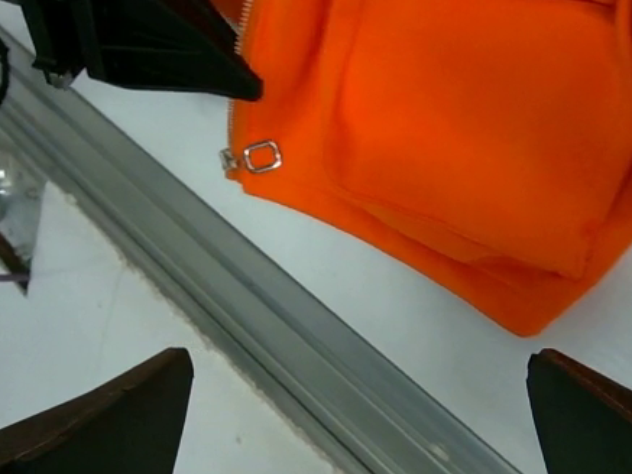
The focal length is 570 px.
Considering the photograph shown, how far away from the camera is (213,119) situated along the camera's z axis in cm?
38.4

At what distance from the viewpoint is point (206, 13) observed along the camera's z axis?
0.299m

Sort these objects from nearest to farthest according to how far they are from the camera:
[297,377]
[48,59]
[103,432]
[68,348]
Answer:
1. [103,432]
2. [48,59]
3. [297,377]
4. [68,348]

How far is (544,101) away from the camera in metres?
0.227

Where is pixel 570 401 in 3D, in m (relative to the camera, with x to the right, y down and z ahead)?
(0.053, 0.034, 0.113)

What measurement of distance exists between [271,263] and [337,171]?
0.316 feet

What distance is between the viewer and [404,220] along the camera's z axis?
274mm

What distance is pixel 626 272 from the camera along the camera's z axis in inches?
8.99

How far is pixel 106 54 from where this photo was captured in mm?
301

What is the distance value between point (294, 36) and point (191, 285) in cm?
19.7

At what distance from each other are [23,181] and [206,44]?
326 mm

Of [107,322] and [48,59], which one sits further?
[107,322]

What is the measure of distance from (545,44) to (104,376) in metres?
0.425

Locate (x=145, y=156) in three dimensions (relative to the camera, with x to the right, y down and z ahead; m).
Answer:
(-0.125, -0.058, 0.437)

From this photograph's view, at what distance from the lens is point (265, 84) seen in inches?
12.45

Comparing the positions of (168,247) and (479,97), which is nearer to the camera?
(479,97)

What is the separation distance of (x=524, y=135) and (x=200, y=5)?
174 millimetres

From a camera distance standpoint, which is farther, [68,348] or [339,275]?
[68,348]

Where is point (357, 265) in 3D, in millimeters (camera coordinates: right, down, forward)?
(24, 16, 319)

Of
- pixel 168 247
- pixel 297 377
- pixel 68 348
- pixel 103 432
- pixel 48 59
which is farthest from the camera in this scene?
pixel 68 348

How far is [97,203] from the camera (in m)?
0.484

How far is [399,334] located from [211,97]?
0.198 meters

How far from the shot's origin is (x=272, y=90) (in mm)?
319
